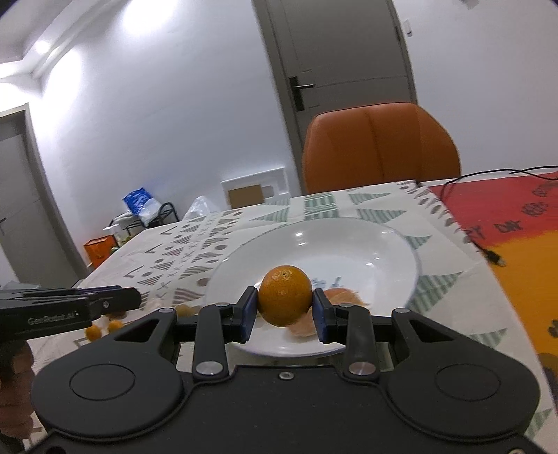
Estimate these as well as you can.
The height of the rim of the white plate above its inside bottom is 3.4cm.
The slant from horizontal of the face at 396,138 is 73°.
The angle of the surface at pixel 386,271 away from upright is 51°.
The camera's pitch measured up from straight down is 66°.
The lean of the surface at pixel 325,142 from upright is 30°.
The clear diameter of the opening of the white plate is 19.2cm.
